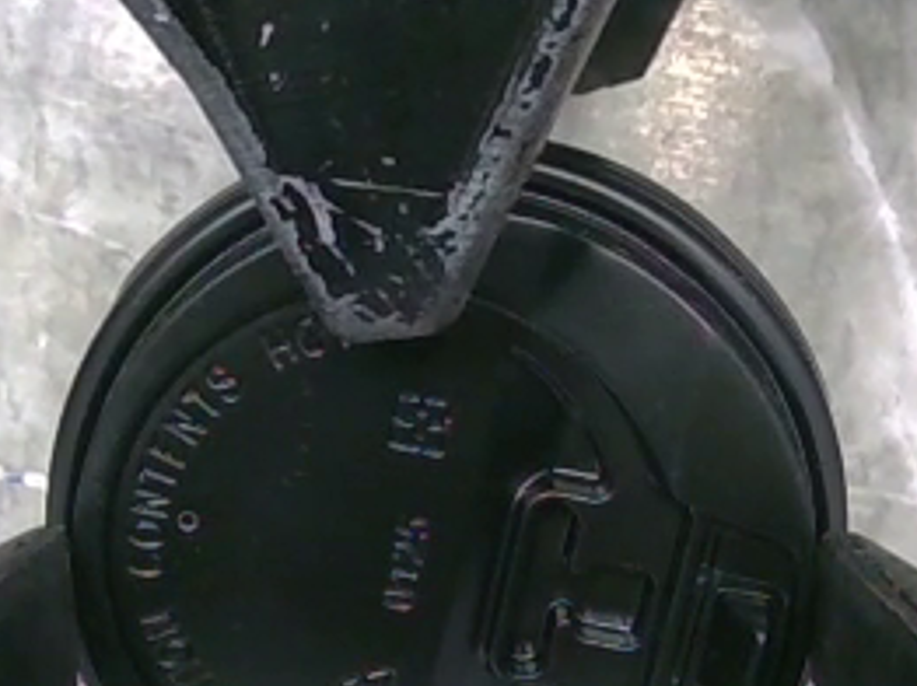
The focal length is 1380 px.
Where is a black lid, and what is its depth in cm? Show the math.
Location: (446, 614)
Edges: (79, 590), (839, 489)
Size in the image = √((839 − 79)² + (590 − 489)²) = 767 px
Physical size ≈ 8.2 cm
Depth = focal length × physical size / size in the image = 1380 × 8.2 / 767 = 14.8 cm
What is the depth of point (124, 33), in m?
0.263
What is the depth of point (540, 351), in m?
0.142
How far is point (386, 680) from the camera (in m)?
0.147
